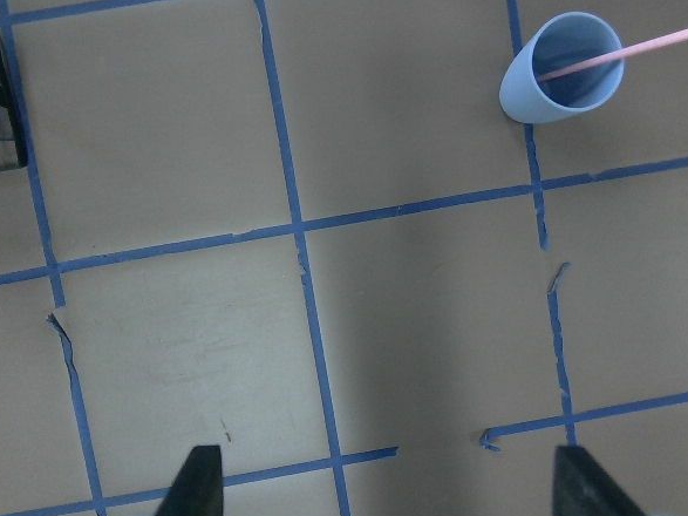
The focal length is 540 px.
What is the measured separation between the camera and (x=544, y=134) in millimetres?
535

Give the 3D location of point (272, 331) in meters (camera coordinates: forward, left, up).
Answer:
(0.533, 0.070, -0.072)

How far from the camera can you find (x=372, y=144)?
1.734 feet

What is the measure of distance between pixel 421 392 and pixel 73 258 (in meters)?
0.364

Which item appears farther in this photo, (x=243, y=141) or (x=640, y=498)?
(x=640, y=498)

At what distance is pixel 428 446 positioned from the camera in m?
0.545

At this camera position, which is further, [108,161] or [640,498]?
[640,498]

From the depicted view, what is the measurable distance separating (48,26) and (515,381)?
56.6cm

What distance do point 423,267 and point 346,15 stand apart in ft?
0.831

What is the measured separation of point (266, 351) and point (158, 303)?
0.376 ft

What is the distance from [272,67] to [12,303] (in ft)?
1.107

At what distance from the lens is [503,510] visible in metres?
0.552

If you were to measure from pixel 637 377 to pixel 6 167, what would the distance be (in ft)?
2.129

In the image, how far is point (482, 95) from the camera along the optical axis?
0.531m

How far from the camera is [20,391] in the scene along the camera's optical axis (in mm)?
525

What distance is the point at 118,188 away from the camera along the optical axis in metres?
0.520

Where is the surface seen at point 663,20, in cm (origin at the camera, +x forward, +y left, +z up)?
(53.5, -31.4, 23.3)

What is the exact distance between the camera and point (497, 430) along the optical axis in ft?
1.795

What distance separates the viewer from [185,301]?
528 mm

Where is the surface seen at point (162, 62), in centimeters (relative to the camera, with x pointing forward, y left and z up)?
(51.7, 17.2, 18.5)
